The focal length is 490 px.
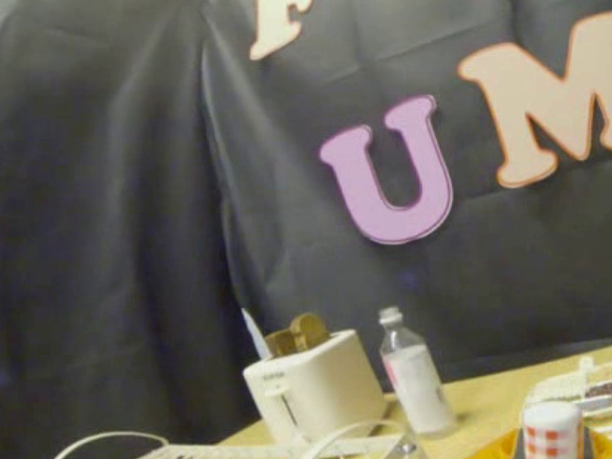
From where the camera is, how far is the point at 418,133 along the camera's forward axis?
3.237 feet

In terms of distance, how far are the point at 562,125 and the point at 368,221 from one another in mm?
474

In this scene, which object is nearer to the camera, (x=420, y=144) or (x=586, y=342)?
(x=586, y=342)

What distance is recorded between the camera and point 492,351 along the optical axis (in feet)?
3.032

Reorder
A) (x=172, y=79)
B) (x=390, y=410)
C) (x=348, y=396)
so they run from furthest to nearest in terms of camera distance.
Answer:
(x=172, y=79) → (x=390, y=410) → (x=348, y=396)

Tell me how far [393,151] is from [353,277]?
1.077 ft

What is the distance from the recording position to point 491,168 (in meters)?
0.894

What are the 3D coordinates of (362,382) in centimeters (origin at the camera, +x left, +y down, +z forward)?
(-7.2, 26.6, 71.9)

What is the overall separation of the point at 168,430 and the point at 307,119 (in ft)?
2.809

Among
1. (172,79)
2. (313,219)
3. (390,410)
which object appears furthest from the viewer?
(172,79)

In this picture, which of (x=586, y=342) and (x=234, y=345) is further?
(x=234, y=345)

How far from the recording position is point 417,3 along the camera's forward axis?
0.991m

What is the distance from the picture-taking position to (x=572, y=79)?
2.575ft

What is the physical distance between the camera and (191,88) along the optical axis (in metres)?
1.304

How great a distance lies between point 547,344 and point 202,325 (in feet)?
2.571

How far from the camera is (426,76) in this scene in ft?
3.199

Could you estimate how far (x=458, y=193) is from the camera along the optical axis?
3.084ft

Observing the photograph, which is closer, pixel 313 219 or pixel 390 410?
pixel 390 410

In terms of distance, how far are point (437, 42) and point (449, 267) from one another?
55.5cm

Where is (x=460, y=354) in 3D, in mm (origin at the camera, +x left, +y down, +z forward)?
(-314, 308, 968)

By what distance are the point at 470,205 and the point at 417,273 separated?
8.02 inches

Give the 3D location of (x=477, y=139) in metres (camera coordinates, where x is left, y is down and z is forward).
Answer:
(-0.332, -0.207, 0.909)

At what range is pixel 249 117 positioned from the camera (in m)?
1.245
